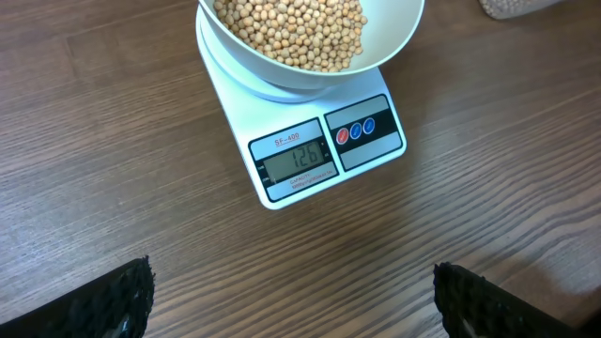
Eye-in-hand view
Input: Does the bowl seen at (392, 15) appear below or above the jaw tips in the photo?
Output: above
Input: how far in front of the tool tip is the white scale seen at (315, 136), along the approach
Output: 18.4 cm
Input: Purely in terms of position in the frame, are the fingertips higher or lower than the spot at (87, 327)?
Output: higher
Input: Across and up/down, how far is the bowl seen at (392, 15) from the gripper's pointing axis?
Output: 7.3 cm to the right, 7.6 cm up
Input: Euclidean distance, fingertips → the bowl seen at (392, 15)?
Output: 22.5 cm
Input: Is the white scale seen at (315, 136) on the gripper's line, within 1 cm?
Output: nope
